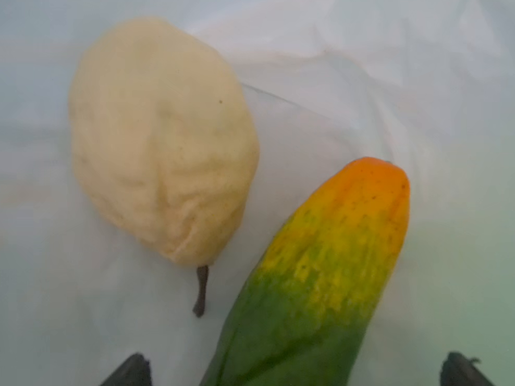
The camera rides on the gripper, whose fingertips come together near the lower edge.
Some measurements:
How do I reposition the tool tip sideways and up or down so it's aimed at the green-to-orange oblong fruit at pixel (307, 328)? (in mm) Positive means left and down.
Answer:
(-5, -4)
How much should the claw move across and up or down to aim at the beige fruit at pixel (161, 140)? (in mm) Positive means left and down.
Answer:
(41, -45)
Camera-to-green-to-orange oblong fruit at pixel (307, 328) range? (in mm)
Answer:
100
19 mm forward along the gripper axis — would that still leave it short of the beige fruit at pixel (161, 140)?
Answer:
Yes
